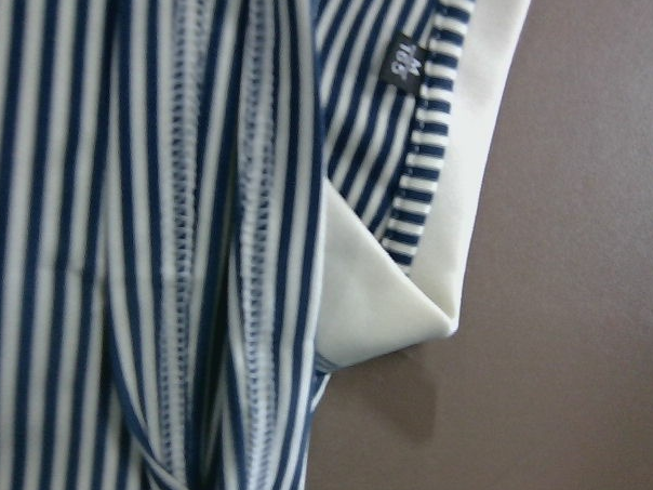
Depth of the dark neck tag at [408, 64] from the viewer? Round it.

6in

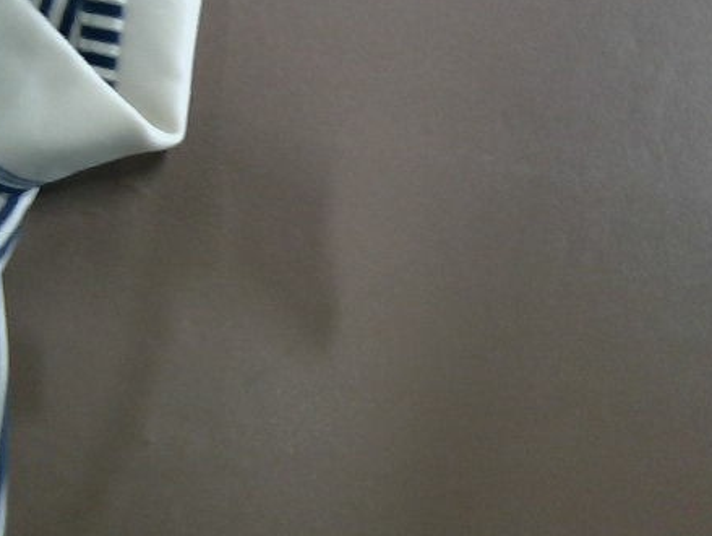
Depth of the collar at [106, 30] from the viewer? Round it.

7in

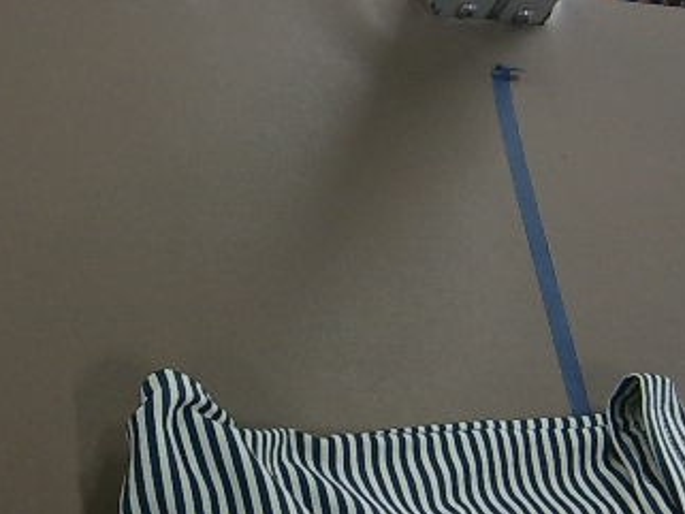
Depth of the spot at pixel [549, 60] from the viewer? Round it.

21in

